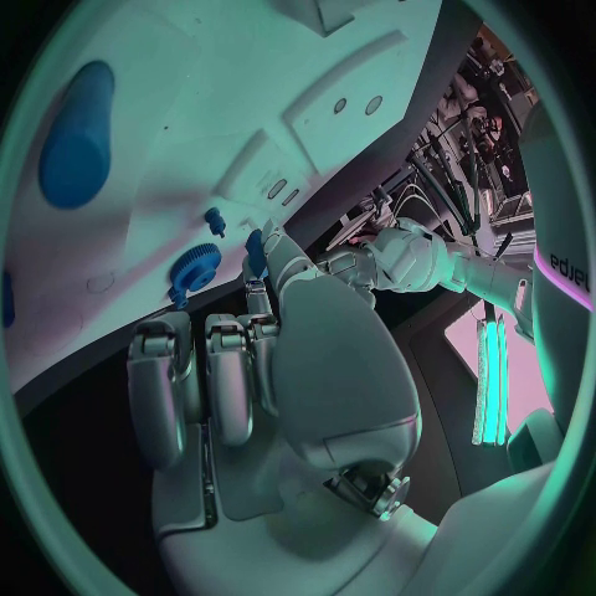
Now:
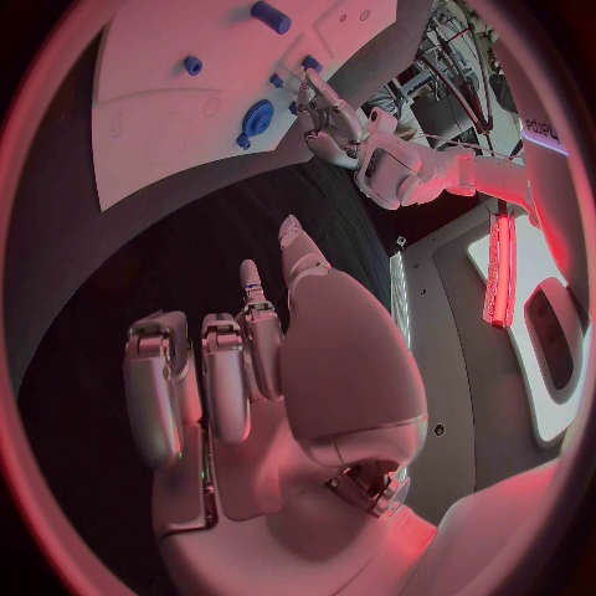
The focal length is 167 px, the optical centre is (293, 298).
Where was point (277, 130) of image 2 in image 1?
[236, 263]
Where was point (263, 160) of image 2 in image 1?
[223, 287]
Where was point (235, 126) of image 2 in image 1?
[158, 282]
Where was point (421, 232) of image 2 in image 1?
[397, 321]
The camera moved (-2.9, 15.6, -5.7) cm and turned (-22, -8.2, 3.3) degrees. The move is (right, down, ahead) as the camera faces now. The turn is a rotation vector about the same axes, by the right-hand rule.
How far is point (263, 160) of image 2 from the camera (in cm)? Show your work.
Match in image 1: (223, 287)
Lens distortion: too large to triangulate
Depth ≈ 39.8 cm
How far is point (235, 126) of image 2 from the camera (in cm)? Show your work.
Match in image 1: (158, 282)
Lens distortion: too large to triangulate
Depth ≈ 20.0 cm
